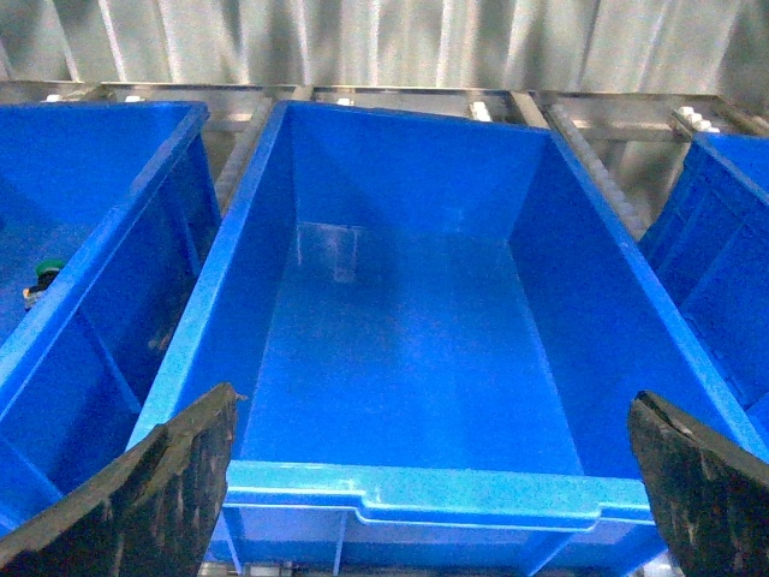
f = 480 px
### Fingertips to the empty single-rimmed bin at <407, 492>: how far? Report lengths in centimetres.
The gap is 13 centimetres.

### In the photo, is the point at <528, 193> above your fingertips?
Yes.

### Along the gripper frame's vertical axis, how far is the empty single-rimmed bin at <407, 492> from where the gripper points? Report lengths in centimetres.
You'd move 12 centimetres down.

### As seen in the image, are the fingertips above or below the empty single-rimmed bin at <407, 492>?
In the image, the fingertips are above the empty single-rimmed bin at <407, 492>.

